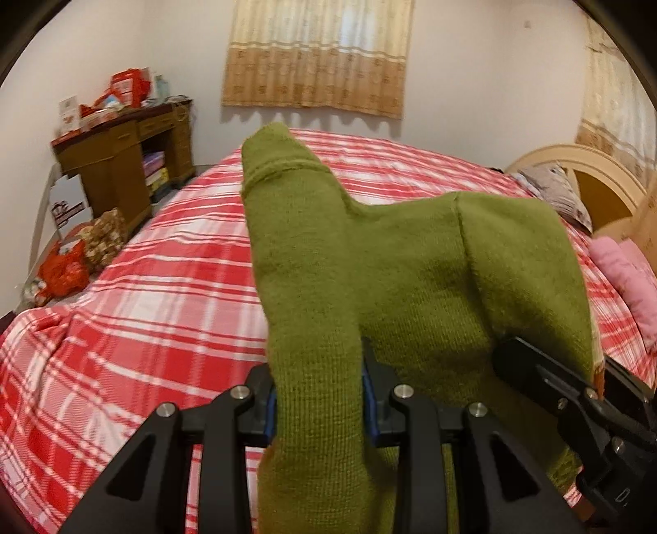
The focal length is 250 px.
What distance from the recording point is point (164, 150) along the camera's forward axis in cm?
144.9

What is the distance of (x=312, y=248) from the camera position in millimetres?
126

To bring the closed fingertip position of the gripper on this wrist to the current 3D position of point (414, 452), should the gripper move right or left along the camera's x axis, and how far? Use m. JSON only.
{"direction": "right", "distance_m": 0.026}

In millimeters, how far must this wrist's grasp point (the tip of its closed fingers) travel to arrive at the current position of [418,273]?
66

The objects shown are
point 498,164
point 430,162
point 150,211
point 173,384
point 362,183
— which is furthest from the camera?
point 498,164

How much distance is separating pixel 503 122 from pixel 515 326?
2.303 meters

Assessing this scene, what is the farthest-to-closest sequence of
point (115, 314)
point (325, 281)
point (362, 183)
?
point (362, 183)
point (115, 314)
point (325, 281)

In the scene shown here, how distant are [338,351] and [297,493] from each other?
62mm

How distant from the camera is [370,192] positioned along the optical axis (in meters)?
0.514

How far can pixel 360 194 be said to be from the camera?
0.495 m

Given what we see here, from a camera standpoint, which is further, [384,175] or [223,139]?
[223,139]

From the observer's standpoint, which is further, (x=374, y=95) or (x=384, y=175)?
(x=374, y=95)

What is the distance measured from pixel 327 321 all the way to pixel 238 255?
0.225 metres

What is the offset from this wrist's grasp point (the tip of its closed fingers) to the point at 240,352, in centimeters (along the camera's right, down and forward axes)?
(-6.8, 2.8, 7.0)

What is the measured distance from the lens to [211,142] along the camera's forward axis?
1.771 m

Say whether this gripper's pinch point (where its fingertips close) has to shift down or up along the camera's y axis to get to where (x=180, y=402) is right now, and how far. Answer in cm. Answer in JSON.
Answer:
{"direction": "down", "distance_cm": 6.2}

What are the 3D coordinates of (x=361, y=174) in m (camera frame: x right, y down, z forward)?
(0.105, -0.269, 0.605)

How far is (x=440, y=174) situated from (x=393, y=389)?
2.926 feet

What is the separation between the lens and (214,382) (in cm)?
17.6

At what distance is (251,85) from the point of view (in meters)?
1.442

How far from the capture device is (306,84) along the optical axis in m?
1.451

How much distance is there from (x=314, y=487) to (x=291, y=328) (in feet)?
0.219

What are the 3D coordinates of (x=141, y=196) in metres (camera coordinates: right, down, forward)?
(-1.104, -0.505, 1.202)

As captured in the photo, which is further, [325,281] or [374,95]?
[374,95]

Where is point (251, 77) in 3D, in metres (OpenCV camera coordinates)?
(-0.519, -1.524, 1.393)

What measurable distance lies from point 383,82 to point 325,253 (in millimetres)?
2033

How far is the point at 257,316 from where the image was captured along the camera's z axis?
235 mm
